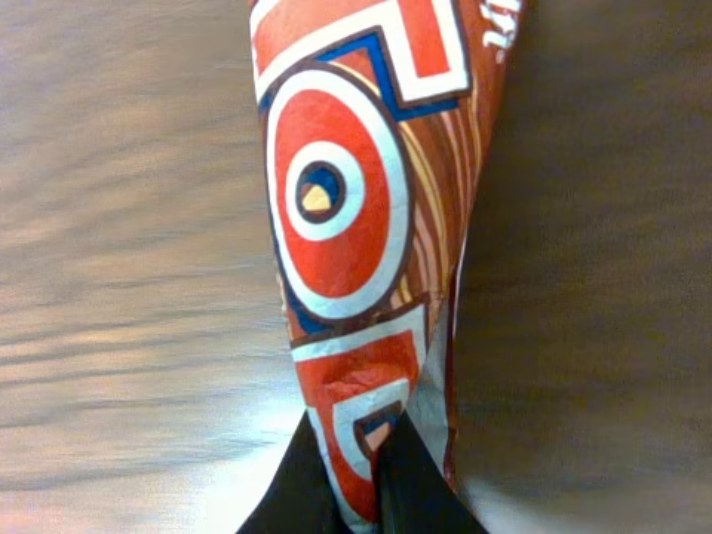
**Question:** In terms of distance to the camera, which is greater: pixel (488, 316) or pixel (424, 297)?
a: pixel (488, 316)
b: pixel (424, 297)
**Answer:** a

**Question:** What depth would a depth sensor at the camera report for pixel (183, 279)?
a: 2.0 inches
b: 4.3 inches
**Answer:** b

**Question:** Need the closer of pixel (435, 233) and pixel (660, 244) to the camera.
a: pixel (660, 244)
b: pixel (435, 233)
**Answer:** b

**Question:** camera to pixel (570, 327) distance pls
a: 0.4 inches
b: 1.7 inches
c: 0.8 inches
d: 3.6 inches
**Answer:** d

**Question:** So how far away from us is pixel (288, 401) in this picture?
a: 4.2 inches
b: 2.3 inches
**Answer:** a

